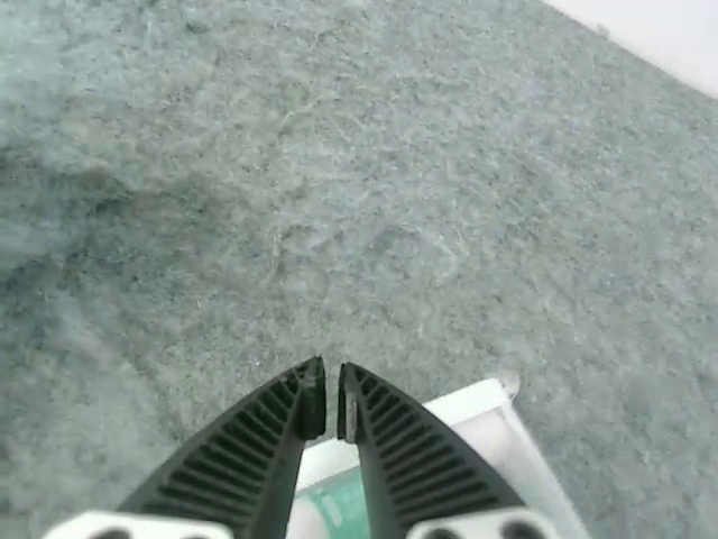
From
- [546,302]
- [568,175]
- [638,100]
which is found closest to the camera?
[546,302]

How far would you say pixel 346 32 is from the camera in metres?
0.284

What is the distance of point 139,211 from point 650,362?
8.86 inches

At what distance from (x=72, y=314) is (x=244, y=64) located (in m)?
0.145

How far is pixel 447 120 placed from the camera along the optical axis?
0.882 feet

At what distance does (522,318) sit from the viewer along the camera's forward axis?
21.9cm

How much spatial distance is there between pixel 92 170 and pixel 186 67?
0.234 feet

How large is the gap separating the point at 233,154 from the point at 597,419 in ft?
0.616

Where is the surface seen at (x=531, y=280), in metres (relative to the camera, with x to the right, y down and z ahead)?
(0.074, 0.005, 0.231)

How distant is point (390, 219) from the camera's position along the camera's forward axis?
8.90 inches

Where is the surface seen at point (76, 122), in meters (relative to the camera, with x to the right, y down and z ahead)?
(-0.119, -0.060, 0.207)

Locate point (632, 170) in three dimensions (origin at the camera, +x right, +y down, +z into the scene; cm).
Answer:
(15.1, -5.7, 29.2)

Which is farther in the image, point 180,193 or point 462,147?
point 462,147

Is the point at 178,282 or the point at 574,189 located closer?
the point at 178,282

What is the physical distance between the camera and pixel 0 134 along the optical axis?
19.5cm

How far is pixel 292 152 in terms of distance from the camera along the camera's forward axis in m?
0.230

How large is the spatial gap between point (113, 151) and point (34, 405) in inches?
4.04

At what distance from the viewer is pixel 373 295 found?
20.5cm

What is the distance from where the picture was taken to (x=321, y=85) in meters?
0.256

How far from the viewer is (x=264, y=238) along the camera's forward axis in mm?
204

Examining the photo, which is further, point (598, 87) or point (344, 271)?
point (598, 87)

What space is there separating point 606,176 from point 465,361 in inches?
5.97

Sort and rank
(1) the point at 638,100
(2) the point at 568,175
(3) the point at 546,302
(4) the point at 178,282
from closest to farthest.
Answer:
(4) the point at 178,282 → (3) the point at 546,302 → (2) the point at 568,175 → (1) the point at 638,100
